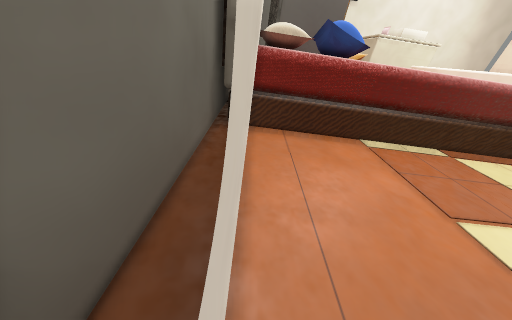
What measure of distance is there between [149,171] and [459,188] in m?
1.098

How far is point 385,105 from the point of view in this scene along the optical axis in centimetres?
100.4

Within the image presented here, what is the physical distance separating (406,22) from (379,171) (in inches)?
159.20

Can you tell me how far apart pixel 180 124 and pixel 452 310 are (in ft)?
2.410

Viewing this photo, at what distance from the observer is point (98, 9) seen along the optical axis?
8.83 inches

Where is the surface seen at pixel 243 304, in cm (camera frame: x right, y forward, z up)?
(-2.1, 30.4, -24.3)

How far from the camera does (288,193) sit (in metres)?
0.569

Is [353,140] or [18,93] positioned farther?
[353,140]

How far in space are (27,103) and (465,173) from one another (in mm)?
1383

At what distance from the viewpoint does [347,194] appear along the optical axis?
1.983 ft

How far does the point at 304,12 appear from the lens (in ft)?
4.361

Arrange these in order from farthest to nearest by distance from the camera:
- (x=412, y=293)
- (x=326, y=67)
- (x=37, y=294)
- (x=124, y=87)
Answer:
(x=326, y=67) > (x=412, y=293) > (x=124, y=87) > (x=37, y=294)

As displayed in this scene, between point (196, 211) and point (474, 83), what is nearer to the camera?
point (196, 211)

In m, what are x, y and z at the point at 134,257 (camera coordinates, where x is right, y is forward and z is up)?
(-0.232, 0.346, -0.186)

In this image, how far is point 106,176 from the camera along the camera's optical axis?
0.270 metres

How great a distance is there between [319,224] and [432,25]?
475.6cm

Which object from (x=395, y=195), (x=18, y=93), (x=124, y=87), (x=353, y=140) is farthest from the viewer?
(x=353, y=140)

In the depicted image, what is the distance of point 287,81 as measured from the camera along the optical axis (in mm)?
936

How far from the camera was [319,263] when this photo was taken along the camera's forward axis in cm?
38.4

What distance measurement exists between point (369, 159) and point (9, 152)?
1035 millimetres

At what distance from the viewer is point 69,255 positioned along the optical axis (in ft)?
0.736

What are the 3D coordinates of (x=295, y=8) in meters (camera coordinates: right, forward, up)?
(0.288, 1.318, 1.104)

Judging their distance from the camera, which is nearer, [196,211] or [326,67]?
[196,211]
